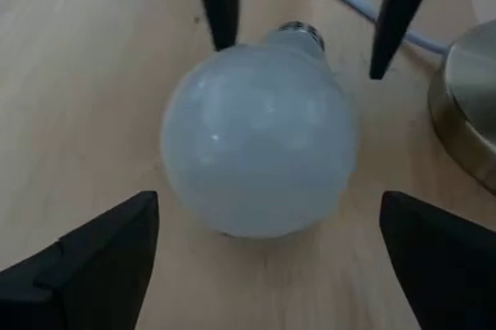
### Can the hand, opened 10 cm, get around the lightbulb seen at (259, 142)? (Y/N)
Y

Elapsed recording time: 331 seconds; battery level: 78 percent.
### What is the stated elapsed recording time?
The stated elapsed recording time is 331 seconds.

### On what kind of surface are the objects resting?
A light wooden surface

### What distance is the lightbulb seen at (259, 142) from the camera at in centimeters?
9.9 cm

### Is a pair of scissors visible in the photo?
No, it is not.

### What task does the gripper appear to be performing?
The gripper appears to be positioned to pick up or put down a light bulb.

